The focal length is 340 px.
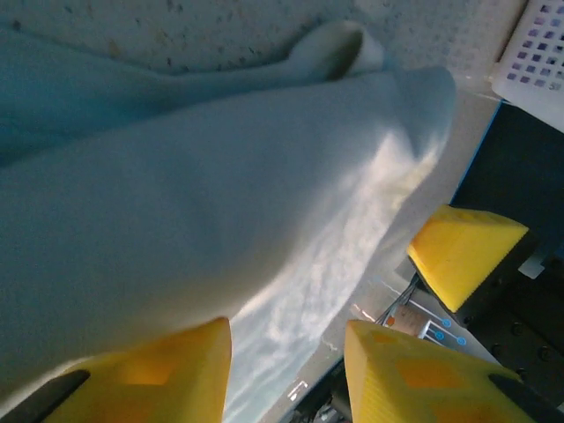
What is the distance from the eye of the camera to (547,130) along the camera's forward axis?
532mm

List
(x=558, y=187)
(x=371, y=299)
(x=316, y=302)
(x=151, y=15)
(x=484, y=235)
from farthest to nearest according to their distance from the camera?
(x=558, y=187), (x=371, y=299), (x=316, y=302), (x=484, y=235), (x=151, y=15)

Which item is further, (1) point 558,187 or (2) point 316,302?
(1) point 558,187

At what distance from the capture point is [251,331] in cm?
17.0

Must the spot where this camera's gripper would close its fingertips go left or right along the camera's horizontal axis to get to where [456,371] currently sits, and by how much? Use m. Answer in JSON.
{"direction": "right", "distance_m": 0.032}

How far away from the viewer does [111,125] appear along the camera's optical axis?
0.090 metres

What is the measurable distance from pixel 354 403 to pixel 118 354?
5.5 centimetres

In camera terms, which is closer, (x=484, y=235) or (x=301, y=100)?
(x=301, y=100)

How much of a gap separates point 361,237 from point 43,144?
16.1 centimetres

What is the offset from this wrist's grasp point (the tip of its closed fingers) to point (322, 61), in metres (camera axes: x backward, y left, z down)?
(-0.048, -0.016, -0.096)

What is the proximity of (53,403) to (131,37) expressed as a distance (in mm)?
82

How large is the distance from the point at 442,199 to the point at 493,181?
0.154 m

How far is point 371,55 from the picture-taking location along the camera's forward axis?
0.155 meters

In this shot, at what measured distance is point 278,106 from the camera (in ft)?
0.347

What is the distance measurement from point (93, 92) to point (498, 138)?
0.651 meters

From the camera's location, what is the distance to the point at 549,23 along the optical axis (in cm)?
32.8

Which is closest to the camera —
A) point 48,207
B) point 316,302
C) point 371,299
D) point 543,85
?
point 48,207

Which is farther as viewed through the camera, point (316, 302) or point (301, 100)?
point (316, 302)

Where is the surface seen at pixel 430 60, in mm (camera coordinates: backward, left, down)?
(-236, -103, -104)

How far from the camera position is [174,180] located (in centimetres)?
8.2

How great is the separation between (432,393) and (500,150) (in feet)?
2.098

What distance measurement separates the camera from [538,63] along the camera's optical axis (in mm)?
336

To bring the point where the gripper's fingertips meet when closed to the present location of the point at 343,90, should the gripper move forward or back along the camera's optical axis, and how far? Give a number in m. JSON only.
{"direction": "forward", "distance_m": 0.034}

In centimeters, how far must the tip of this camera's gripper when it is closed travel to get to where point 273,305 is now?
8.1

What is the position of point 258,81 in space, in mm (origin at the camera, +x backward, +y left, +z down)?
(-121, 8, -46)

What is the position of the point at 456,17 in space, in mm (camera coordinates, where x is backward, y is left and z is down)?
(-236, -122, -135)

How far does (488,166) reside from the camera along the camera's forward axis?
0.595 metres
